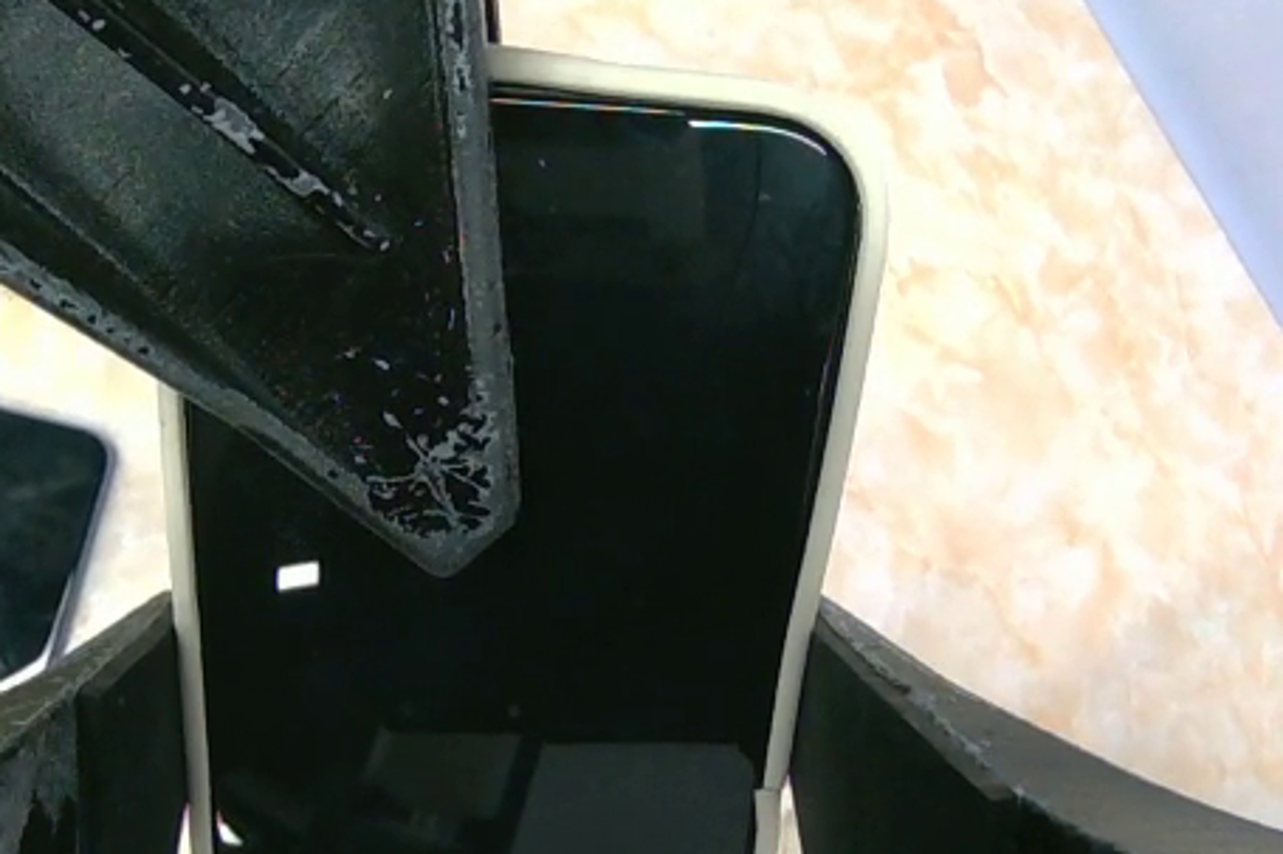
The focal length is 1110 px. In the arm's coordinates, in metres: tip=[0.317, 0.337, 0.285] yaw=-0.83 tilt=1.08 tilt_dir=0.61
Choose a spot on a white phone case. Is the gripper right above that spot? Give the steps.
White phone case: pixel (855, 348)
Where the gripper would land: (499, 618)
Offset right in the picture ≈ 0.027 m
Offset up in the picture ≈ 0.027 m
Picture right, in the arm's axes = (cos(yaw), sin(yaw)) = (cos(-0.83), sin(-0.83)) = (0.675, -0.738)
Picture up, in the arm's axes = (-sin(yaw), cos(yaw)) = (0.738, 0.675)
Move = offset right × picture right + offset up × picture up = 0.027 × (0.675, -0.738) + 0.027 × (0.738, 0.675) = (0.038, -0.002) m
New position = tip + move = (0.317, 0.337) + (0.038, -0.002) = (0.355, 0.335) m
Distance to move = √(0.038² + (-0.002)²) = 0.038 m
Lined up (within 0.02 m)? 0.038 ≥ 0.02, so no
